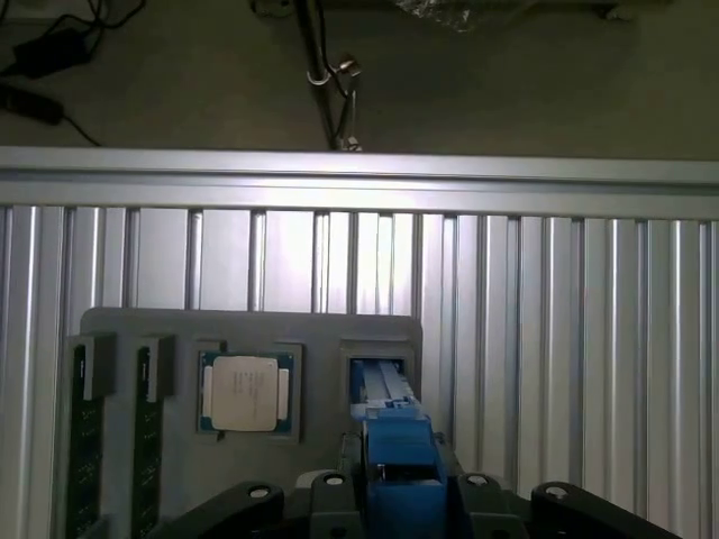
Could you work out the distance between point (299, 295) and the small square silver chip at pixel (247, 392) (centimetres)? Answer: 6.4 cm.
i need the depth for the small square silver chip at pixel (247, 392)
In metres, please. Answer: 0.249 m.
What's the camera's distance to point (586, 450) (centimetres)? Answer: 27.0 cm.
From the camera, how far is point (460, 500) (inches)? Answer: 3.7 in.
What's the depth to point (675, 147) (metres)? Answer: 1.110 m.
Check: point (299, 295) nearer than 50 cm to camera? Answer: Yes.
